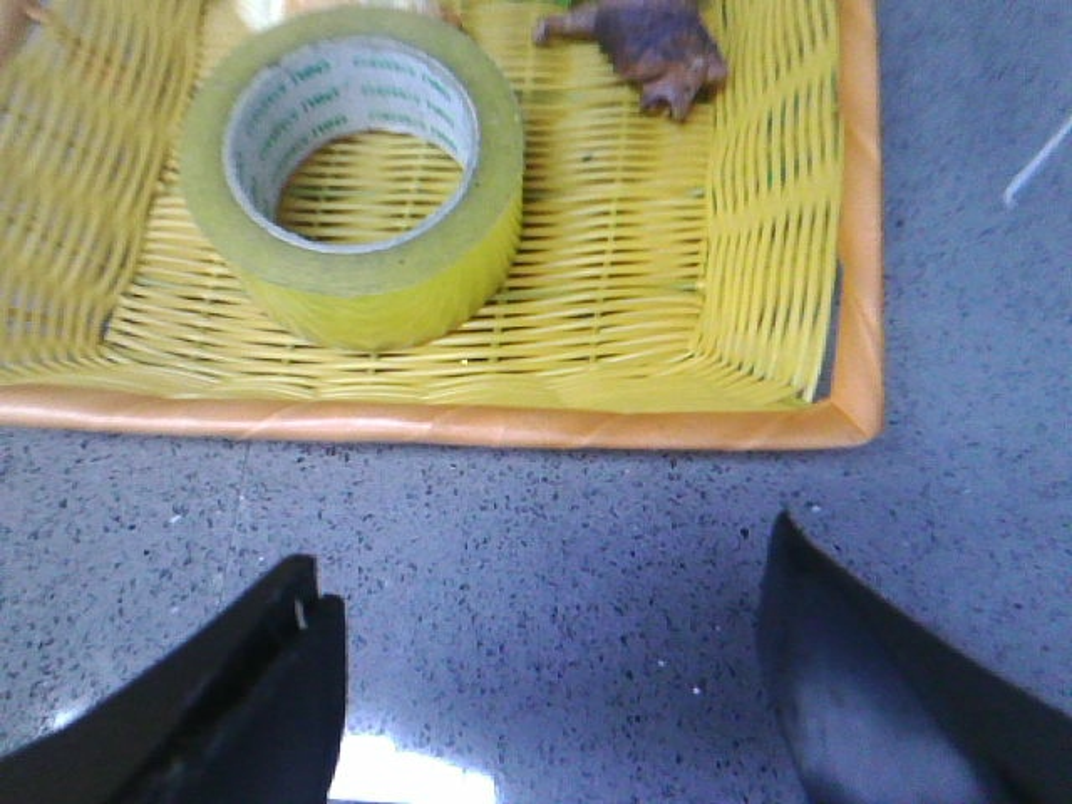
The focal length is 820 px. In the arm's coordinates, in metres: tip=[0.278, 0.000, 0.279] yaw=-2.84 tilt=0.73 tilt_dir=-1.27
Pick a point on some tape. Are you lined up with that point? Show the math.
Tape: at (332, 74)
Where the gripper would land if lowered vertically: (552, 667)
Error right in the image ≈ -0.073 m
Error up in the image ≈ 0.194 m
Image right, in the arm's axes = (cos(yaw), sin(yaw)) = (cos(-2.84), sin(-2.84)) = (-0.955, -0.297)
Image up, in the arm's axes = (-sin(yaw), cos(yaw)) = (0.297, -0.955)
Move = error right · image right + error up · image up = -0.073 · (-0.955, -0.297) + 0.194 · (0.297, -0.955) = (0.127, -0.164) m
Target = tip + move = (0.278, 0.000) + (0.127, -0.164) = (0.405, -0.164) m
Length of the move = √(0.127² + (-0.164)²) = 0.207 m
Lined up (within 0.02 m)? 0.207 ≥ 0.02, so no
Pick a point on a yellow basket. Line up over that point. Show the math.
Yellow basket: at (694, 258)
Where the gripper would land if lowered vertically: (552, 667)
Error right in the image ≈ 0.057 m
Error up in the image ≈ 0.143 m
Image right, in the arm's axes = (cos(yaw), sin(yaw)) = (cos(-2.84), sin(-2.84)) = (-0.955, -0.297)
Image up, in the arm's axes = (-sin(yaw), cos(yaw)) = (0.297, -0.955)
Move = error right · image right + error up · image up = 0.057 · (-0.955, -0.297) + 0.143 · (0.297, -0.955) = (-0.012, -0.153) m
Target = tip + move = (0.278, 0.000) + (-0.012, -0.153) = (0.266, -0.153) m
Length of the move = √((-0.012)² + (-0.153)²) = 0.153 m
Lined up already (within 0.02 m)? 0.153 ≥ 0.02, so no
